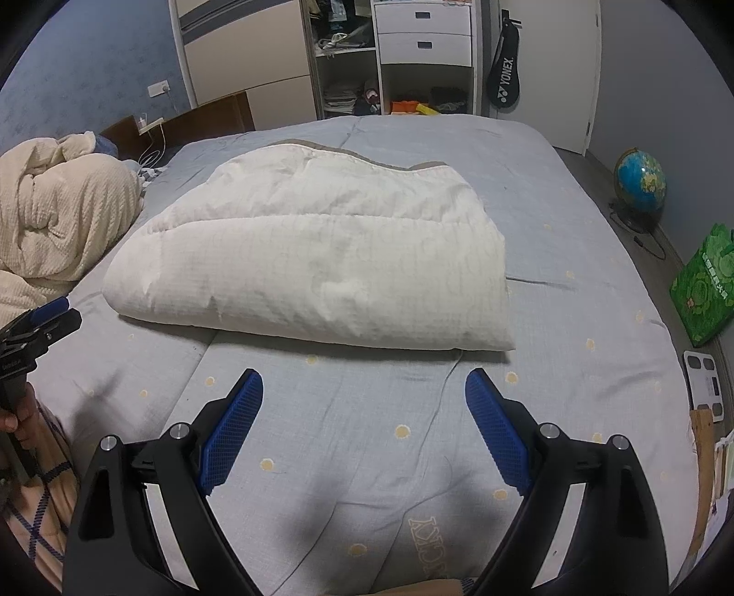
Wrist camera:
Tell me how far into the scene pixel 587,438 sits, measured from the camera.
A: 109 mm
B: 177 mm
B: 177 mm
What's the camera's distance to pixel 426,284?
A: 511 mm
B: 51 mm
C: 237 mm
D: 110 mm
C: 237 mm
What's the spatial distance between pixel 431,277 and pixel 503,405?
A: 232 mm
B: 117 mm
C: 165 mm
C: 165 mm
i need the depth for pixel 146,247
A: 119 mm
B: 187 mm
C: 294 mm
C: 294 mm
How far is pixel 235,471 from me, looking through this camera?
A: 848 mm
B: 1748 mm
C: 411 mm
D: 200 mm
D: 200 mm
